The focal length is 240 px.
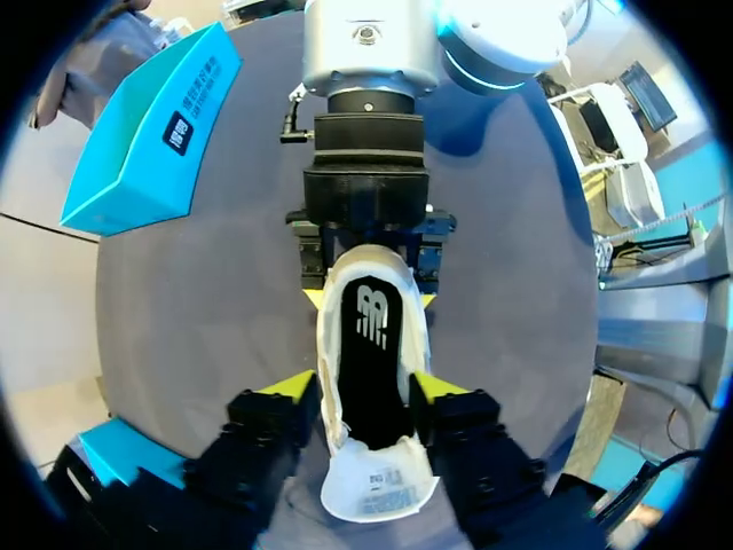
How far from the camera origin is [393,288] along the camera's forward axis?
224 millimetres

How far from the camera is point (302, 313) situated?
0.869ft

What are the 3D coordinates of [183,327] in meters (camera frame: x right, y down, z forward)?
(-0.252, 0.065, 0.264)

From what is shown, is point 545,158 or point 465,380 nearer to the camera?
point 465,380

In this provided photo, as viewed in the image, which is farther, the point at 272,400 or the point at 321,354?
the point at 321,354

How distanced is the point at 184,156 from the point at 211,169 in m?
0.050

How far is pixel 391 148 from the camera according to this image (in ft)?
0.372

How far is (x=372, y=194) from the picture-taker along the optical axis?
107mm

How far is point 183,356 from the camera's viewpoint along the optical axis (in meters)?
0.261

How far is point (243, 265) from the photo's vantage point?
0.270 m

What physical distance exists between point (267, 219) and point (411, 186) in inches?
8.68

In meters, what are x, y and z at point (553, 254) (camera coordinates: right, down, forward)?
(0.269, -0.036, 0.267)

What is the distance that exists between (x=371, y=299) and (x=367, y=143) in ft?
0.476

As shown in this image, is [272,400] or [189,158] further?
[189,158]

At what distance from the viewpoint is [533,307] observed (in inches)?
10.32

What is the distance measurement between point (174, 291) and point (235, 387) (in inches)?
6.37

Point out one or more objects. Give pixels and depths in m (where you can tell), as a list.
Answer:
- black insole (373,355): 0.226 m
- tongue (378,500)

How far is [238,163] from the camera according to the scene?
28.2 centimetres
